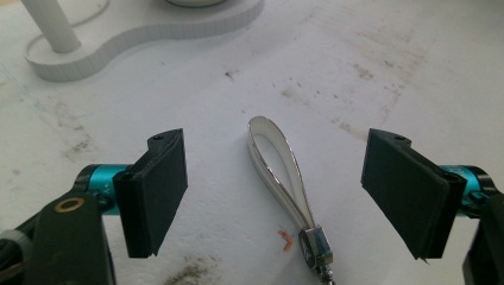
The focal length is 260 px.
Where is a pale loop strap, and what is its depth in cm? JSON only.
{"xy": [291, 197], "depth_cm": 13.4}
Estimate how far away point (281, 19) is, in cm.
27.3
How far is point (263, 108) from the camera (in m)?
0.193
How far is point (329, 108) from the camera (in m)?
0.195
